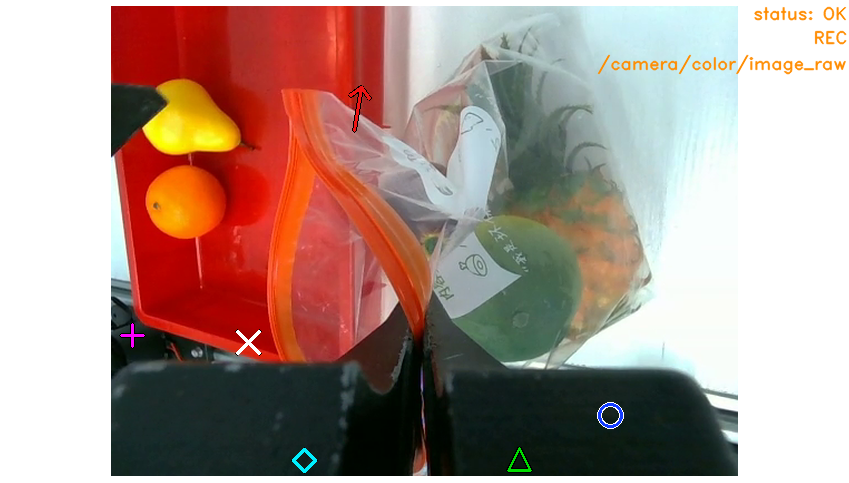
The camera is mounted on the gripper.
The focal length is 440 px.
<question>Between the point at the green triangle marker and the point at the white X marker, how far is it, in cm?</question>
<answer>~44.9 cm</answer>
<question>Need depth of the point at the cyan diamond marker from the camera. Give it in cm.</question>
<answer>~2.8 cm</answer>
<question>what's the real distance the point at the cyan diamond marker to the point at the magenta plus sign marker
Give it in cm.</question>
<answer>~63.4 cm</answer>
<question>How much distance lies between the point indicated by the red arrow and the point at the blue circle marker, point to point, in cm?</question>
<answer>~33.0 cm</answer>
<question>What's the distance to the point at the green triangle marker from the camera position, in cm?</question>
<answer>~2.8 cm</answer>
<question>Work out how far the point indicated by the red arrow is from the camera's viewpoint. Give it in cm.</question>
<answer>~32.7 cm</answer>
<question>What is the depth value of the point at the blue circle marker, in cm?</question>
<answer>~3.0 cm</answer>
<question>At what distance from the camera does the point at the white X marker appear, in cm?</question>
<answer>~42.6 cm</answer>
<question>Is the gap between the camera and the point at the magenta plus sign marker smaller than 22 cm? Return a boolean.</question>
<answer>false</answer>
